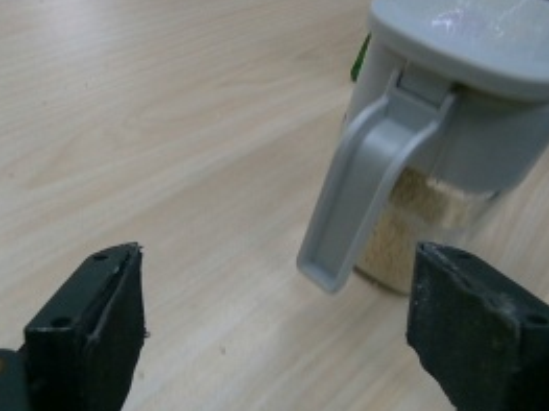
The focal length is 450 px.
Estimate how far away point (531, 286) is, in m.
0.231
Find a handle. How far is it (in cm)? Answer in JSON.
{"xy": [399, 119], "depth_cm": 15.3}
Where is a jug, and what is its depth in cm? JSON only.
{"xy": [487, 57], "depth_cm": 13.3}
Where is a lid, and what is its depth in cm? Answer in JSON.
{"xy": [514, 44], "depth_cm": 14.2}
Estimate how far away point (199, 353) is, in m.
0.184
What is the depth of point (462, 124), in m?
0.148
